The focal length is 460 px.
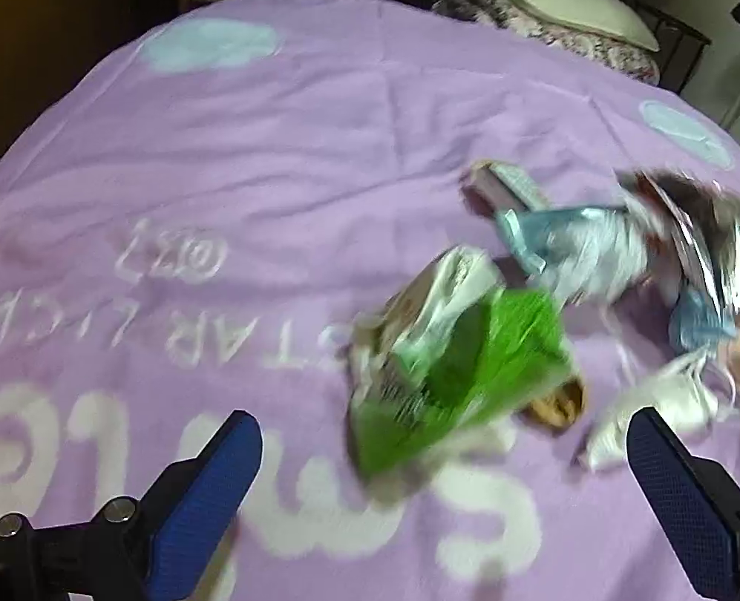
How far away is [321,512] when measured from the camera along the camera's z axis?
0.507 ft

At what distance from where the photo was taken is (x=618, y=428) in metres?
0.176

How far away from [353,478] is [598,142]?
1.247 ft

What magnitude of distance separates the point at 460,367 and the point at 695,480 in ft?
0.248

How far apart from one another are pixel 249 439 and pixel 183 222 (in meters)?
0.161

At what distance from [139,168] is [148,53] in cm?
21.7

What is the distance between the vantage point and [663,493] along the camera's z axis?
0.079 meters

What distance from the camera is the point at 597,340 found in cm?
22.0

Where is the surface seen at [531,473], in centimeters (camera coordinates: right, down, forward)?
(6.5, 7.3, 17.2)

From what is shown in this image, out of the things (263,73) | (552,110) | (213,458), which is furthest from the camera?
(552,110)

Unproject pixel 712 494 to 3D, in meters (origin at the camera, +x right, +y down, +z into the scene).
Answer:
(0.062, 0.038, 0.062)

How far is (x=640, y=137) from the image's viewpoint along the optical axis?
0.421 meters

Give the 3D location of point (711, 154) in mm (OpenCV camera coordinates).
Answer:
(440, -193, 453)

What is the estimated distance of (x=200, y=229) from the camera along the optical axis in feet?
0.759

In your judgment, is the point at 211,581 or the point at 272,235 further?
the point at 272,235

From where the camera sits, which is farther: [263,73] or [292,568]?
[263,73]

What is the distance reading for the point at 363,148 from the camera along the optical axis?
1.002 ft

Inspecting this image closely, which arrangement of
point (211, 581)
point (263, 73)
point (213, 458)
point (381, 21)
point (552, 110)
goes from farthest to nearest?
point (381, 21)
point (552, 110)
point (263, 73)
point (211, 581)
point (213, 458)

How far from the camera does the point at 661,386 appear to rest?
0.178 metres

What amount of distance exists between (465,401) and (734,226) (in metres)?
0.170

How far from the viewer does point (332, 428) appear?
176 mm

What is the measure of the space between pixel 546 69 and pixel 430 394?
500 millimetres

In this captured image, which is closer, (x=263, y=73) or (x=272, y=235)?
(x=272, y=235)
